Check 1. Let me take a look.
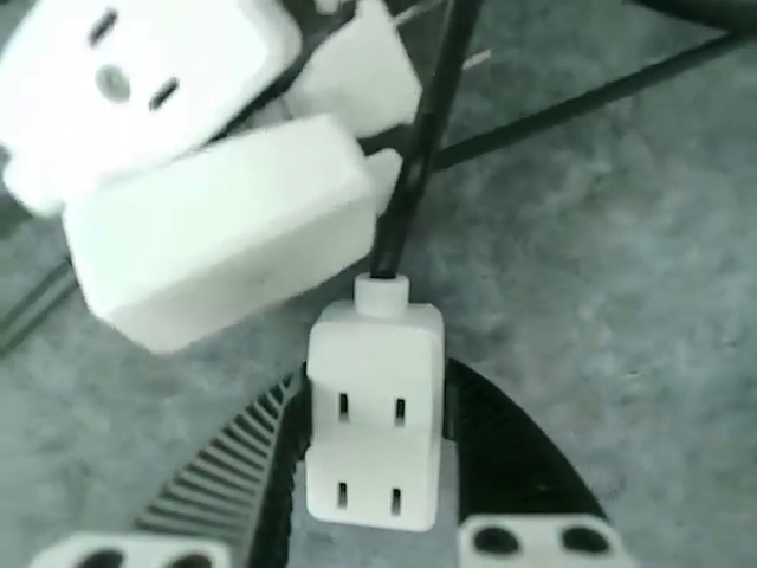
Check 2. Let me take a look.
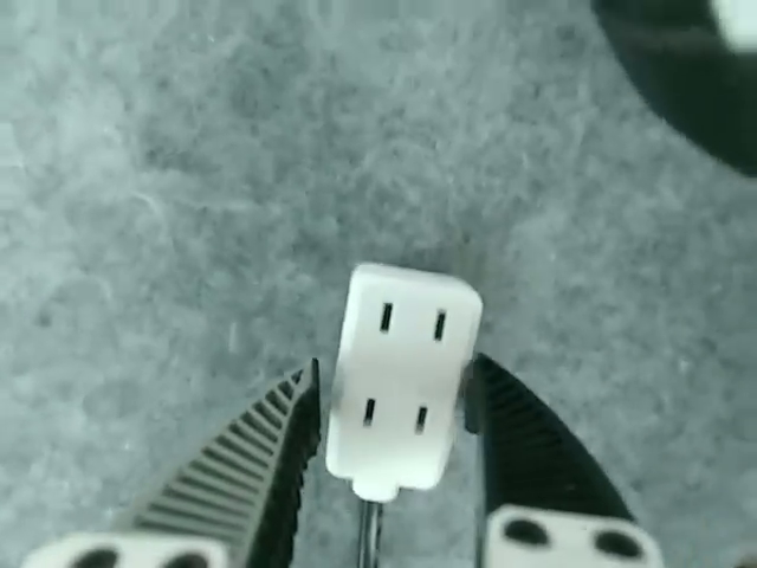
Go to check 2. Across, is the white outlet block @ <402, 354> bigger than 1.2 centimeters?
Yes.
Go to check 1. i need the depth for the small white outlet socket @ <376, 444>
Around 11.5 centimeters.
